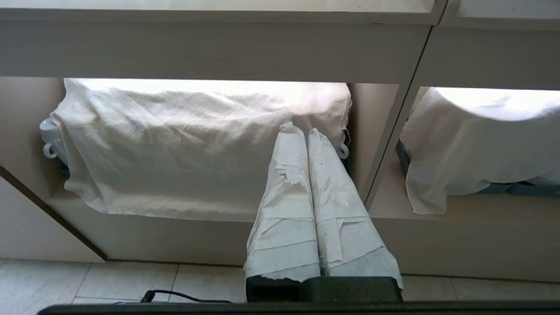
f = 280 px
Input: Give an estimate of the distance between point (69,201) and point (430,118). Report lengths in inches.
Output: 37.3 in
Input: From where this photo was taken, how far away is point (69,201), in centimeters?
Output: 75.1 cm
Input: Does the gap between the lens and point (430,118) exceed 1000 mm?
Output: No
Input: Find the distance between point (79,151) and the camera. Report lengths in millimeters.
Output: 707 mm
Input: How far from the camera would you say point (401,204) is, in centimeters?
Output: 73.3 cm
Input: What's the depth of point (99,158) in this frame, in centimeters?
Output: 71.5 cm
